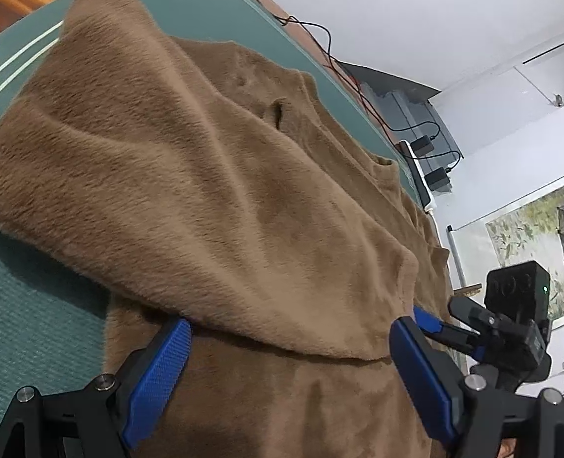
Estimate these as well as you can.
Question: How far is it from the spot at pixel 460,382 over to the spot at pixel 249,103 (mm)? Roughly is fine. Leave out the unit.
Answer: 239

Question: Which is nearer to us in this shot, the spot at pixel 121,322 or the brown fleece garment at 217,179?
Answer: spot at pixel 121,322

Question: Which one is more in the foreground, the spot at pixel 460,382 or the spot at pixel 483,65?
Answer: spot at pixel 460,382

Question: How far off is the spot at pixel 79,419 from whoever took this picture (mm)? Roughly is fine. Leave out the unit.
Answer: 57

